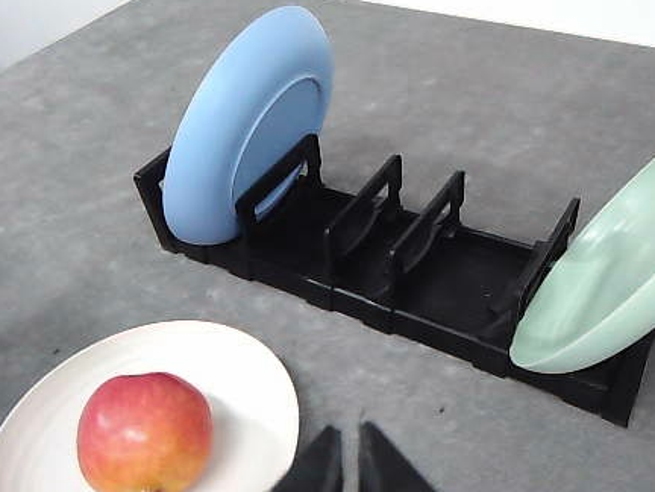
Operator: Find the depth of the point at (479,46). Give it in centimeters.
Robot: 80.5 centimeters
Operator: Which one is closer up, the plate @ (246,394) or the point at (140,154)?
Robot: The plate @ (246,394)
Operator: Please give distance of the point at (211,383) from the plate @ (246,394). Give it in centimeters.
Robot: 3.0 centimeters
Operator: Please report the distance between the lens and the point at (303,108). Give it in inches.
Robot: 21.3 inches
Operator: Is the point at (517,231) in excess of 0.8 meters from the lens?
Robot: No
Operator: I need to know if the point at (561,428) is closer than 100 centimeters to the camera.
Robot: Yes
